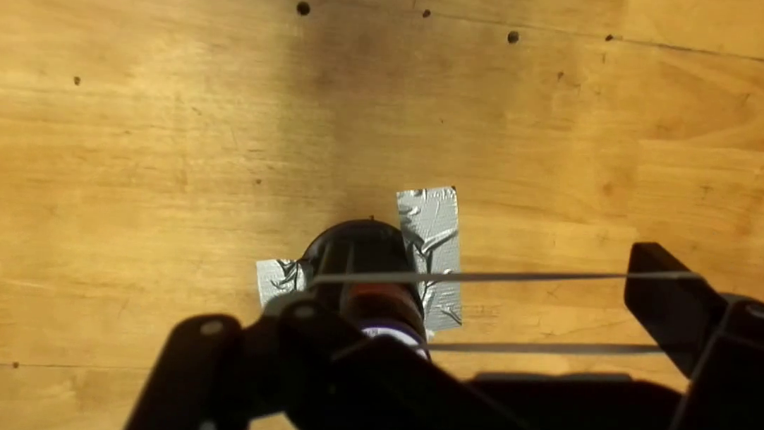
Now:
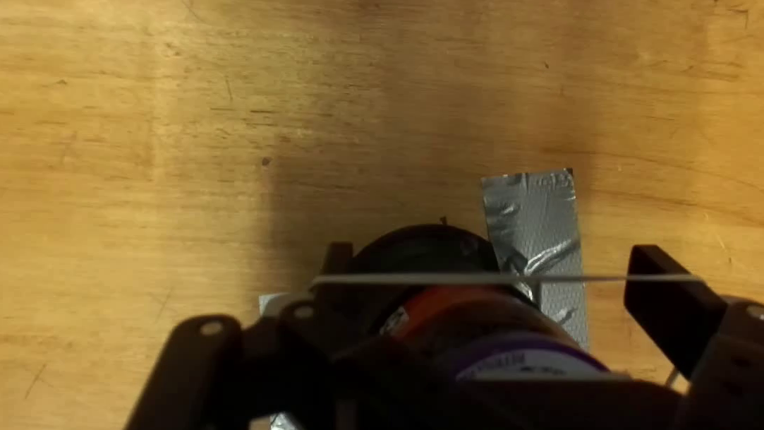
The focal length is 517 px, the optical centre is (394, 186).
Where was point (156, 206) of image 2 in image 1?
[191, 208]
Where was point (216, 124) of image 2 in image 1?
[226, 158]
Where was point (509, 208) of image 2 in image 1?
[414, 210]
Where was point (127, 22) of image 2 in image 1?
[166, 93]
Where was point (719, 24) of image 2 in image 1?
[560, 94]
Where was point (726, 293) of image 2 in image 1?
[549, 262]
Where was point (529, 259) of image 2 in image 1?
[425, 241]
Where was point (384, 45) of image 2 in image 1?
[335, 108]
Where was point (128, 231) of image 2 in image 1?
[173, 224]
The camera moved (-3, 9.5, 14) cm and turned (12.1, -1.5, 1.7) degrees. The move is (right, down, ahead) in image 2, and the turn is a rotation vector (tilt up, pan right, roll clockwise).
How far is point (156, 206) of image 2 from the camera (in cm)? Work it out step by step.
In image 1: (191, 208)
Lens distortion: small
Corrected for the turn = (191, 208) rotated by (-12.1, 1.5, -1.7) degrees = (202, 325)
Parallax in y = 325 - 206 = 119 px
Pixels from centre = 325 - 186 = 139 px
Depth = (focal length · move down - pixels from centre · move ahead) / parallax = (517 · 9.5 - 139 · 14) / 119 = (4911.5 - 1946) / 119 = 2965.5 / 119 = 24.9 cm
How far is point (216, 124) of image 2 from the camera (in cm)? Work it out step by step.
In image 1: (226, 158)
Lens distortion: small
Corrected for the turn = (226, 158) rotated by (-12.1, 1.5, -1.7) degrees = (240, 273)
Parallax in y = 273 - 124 = 149 px
Pixels from centre = 273 - 186 = 87 px
Depth = (focal length · move down - pixels from centre · move ahead) / parallax = (517 · 9.5 - 87 · 14) / 149 = (4911.5 - 1218) / 149 = 3693.5 / 149 = 24.8 cm
